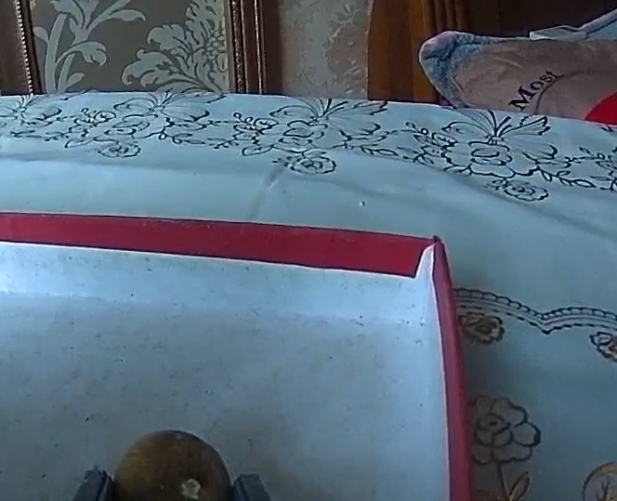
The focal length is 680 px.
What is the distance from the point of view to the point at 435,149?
42.9 cm

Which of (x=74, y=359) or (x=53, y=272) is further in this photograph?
(x=53, y=272)

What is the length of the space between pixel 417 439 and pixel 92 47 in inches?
31.69

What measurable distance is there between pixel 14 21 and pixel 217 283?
2.287ft

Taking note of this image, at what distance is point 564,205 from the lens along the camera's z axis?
1.182 ft

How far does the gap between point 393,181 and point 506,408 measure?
182 mm

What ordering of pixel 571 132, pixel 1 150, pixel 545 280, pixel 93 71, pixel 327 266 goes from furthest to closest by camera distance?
pixel 93 71
pixel 571 132
pixel 1 150
pixel 545 280
pixel 327 266

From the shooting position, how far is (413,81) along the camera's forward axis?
3.618ft

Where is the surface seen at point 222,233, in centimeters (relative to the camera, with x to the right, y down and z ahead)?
(-3.1, -0.6, 25.1)

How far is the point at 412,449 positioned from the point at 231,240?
0.100 m

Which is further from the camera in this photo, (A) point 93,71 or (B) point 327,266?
(A) point 93,71

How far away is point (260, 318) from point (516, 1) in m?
1.086

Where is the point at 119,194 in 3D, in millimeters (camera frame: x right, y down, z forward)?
(-99, -31, 357)

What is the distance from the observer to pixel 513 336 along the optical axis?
0.831ft

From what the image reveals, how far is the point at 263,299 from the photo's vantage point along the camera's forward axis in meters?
0.253

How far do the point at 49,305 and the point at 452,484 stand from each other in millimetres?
171

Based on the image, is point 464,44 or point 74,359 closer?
point 74,359

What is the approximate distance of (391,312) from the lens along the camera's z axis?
25.0 cm

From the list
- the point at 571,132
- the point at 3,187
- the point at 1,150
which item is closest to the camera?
the point at 3,187

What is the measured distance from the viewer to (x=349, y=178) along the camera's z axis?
37.8 cm

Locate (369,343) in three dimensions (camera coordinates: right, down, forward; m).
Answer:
(0.022, 0.032, 0.241)

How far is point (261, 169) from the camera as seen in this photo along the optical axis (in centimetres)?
38.7

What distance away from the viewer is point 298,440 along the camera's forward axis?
0.201 meters
